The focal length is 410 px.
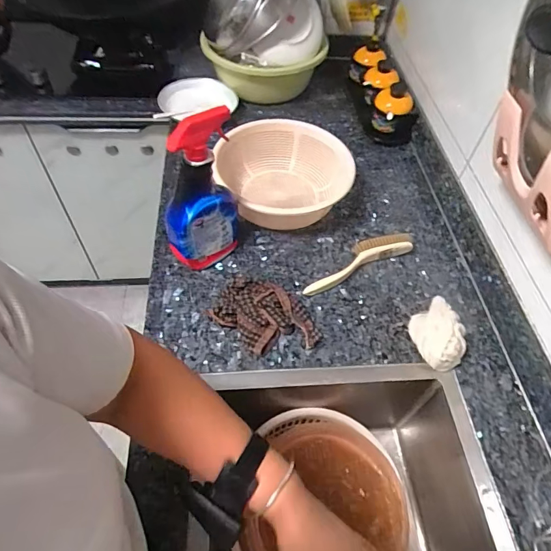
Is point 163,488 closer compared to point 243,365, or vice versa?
point 163,488

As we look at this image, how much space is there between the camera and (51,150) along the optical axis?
1.173m

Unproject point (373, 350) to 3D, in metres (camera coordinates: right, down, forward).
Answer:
(0.161, 0.124, 0.678)

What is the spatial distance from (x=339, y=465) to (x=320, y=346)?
7.80 inches

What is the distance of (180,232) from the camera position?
0.666 metres

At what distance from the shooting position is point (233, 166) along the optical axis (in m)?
0.884

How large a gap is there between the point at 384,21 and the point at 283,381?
111.0 cm

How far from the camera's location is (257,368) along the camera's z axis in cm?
64.6

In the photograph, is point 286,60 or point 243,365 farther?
point 286,60

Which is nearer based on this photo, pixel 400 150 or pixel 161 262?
pixel 161 262

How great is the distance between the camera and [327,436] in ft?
2.292

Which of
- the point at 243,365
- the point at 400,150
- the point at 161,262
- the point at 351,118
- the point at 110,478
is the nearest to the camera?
the point at 110,478

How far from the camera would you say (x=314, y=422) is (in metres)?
0.708

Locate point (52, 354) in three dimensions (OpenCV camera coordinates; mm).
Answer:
(-176, 62, 324)

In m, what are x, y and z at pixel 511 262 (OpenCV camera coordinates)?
(0.396, -0.022, 0.690)

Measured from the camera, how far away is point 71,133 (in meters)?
1.141

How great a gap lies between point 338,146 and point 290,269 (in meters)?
0.327

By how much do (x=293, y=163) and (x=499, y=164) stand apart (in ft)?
1.393

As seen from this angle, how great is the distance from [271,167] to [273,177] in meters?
0.023

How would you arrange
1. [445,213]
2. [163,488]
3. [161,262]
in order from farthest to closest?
[445,213] → [161,262] → [163,488]

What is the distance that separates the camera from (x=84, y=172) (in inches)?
48.23

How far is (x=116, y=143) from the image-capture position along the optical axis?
115.8 centimetres

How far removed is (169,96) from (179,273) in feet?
1.840
